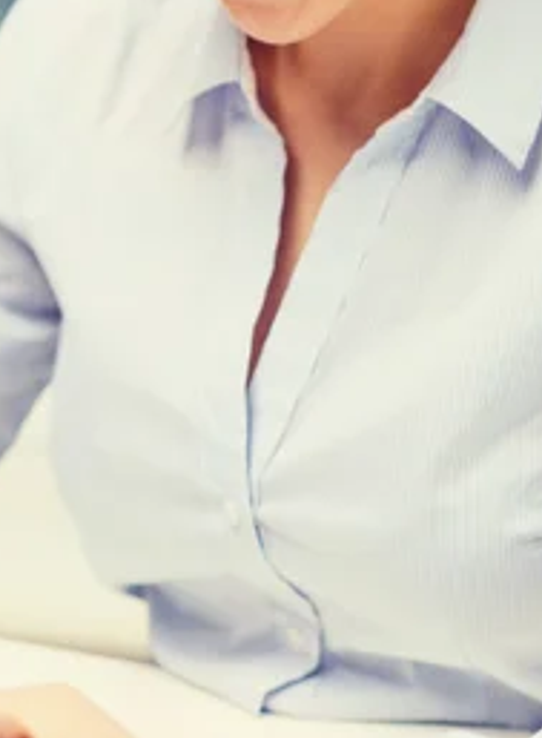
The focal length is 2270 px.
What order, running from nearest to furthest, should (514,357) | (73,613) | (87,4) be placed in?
(514,357) < (87,4) < (73,613)

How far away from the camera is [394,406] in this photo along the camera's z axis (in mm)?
1150

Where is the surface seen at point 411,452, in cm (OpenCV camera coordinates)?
(7, 4, 115)

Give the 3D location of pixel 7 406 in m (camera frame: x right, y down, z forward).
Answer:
(-0.16, 0.02, 1.40)

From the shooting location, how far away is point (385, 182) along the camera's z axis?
1181mm

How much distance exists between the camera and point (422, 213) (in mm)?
1171

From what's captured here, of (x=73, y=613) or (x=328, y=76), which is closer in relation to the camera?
(x=328, y=76)

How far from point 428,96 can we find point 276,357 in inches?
6.2

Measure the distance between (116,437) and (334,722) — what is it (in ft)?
0.63

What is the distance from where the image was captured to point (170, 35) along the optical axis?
1.32 metres

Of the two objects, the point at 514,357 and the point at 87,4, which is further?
the point at 87,4

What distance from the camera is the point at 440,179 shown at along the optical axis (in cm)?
117

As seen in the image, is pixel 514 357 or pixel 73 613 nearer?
pixel 514 357

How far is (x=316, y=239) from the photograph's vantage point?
1.18m

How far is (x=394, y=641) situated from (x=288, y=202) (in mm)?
243

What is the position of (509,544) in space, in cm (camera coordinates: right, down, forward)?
(12, 9, 115)

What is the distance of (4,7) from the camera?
9.43 feet

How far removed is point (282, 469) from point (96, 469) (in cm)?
14

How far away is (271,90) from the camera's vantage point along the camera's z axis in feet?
4.18

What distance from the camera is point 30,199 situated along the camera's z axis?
1313 millimetres

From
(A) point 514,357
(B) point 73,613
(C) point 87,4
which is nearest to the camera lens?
(A) point 514,357

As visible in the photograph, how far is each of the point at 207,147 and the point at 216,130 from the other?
1 cm

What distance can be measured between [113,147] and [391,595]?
30 centimetres
